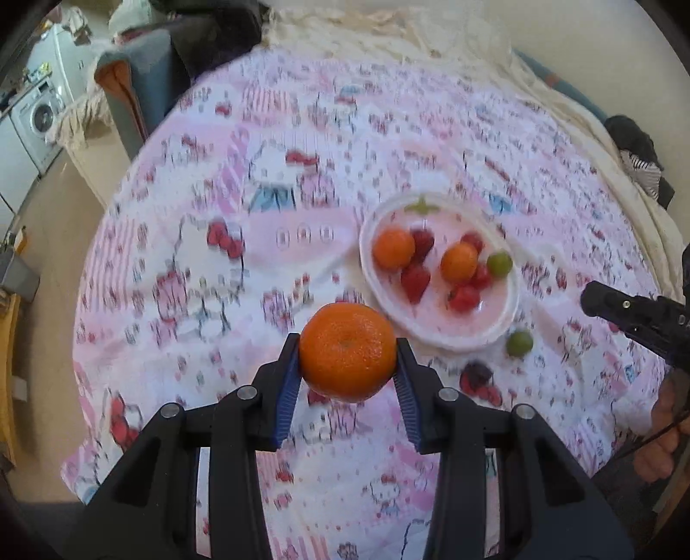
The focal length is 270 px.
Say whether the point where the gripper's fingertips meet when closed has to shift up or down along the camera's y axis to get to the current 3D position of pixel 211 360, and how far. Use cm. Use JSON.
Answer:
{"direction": "down", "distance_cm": 3.1}

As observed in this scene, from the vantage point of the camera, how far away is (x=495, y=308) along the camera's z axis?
0.266 meters

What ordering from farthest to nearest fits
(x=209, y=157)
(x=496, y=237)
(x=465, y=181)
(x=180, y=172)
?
(x=465, y=181), (x=496, y=237), (x=209, y=157), (x=180, y=172)

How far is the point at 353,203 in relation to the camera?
0.954ft

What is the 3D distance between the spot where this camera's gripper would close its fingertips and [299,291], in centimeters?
12.6

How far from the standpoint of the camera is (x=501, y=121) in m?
0.503

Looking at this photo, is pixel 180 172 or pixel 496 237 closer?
pixel 180 172

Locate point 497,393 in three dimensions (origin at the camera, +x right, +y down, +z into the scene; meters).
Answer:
(0.155, 0.120, 0.221)

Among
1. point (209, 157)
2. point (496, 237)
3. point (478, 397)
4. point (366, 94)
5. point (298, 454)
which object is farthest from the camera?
point (366, 94)

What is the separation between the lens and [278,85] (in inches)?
16.19

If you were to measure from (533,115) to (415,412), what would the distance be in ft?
3.275

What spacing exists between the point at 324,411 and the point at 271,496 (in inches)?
3.55

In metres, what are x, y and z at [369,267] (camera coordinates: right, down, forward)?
(0.022, -0.008, 0.251)

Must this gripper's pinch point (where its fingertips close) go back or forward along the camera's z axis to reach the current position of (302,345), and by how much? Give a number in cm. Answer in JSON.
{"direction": "back", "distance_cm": 2.7}

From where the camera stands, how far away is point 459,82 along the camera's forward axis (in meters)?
0.636

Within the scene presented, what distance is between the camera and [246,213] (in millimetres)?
261

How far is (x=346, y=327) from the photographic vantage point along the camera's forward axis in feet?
0.337

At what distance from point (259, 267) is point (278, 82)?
1.393 ft

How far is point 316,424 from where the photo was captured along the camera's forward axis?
19.0 cm

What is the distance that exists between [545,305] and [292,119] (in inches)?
17.97

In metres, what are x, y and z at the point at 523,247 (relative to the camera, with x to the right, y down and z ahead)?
(0.242, -0.040, 0.305)

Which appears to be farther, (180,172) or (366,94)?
(366,94)

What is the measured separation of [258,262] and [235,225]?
0.046m

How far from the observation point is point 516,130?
0.496 meters

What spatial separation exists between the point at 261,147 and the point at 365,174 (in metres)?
0.147

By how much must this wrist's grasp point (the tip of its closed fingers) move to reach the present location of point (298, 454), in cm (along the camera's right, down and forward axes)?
(-3.8, 10.7, 4.4)

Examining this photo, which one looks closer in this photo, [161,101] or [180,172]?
[180,172]
